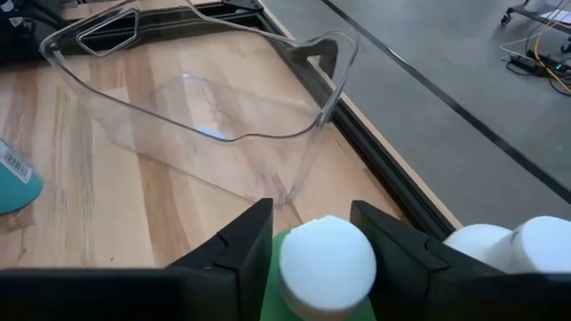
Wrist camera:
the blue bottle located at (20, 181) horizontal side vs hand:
Left
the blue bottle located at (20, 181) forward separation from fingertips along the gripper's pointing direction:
13.6 centimeters
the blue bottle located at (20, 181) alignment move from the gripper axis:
24.6 centimeters to the left, 4.9 centimeters down
